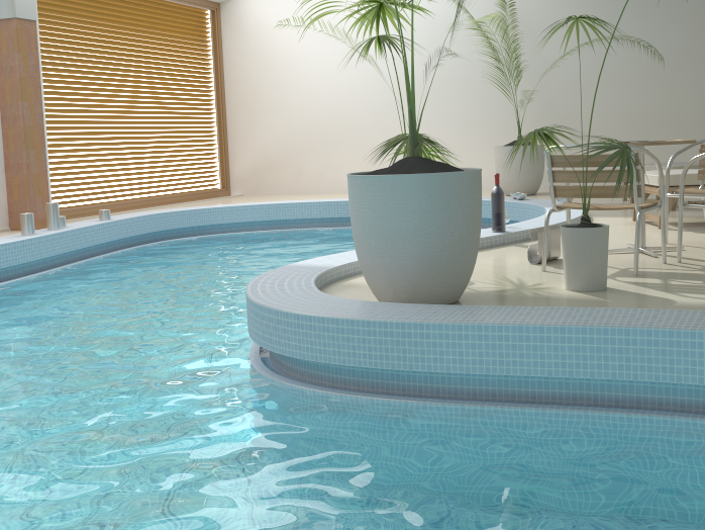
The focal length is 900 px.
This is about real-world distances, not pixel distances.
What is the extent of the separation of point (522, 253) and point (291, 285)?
79.7 inches

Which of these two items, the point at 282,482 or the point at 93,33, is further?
the point at 93,33

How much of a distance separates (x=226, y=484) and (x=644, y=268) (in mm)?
3126

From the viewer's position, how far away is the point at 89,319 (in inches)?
229

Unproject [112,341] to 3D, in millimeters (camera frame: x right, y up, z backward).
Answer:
(-1341, -424, -5119)

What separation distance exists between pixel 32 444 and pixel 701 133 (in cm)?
1017

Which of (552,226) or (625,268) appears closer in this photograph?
(625,268)

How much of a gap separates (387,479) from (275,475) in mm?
370

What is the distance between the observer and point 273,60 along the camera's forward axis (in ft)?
44.8

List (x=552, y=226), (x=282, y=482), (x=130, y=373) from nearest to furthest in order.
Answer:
(x=282, y=482), (x=130, y=373), (x=552, y=226)

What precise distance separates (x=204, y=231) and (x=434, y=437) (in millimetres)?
7910

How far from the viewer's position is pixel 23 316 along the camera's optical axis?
6.05 meters

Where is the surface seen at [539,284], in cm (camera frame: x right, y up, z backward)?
(100, -11, -475)

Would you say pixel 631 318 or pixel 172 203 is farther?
pixel 172 203

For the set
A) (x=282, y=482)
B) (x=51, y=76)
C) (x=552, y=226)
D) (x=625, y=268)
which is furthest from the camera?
(x=51, y=76)

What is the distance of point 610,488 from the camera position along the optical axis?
269 cm

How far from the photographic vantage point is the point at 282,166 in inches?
546

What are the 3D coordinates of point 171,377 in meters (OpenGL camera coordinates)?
(-0.84, -0.52, -4.25)

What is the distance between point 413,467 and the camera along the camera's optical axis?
2.95m

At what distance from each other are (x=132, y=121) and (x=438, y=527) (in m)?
10.7

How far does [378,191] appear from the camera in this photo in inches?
161

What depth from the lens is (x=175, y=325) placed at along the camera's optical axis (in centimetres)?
549

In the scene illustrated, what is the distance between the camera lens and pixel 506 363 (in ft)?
11.4
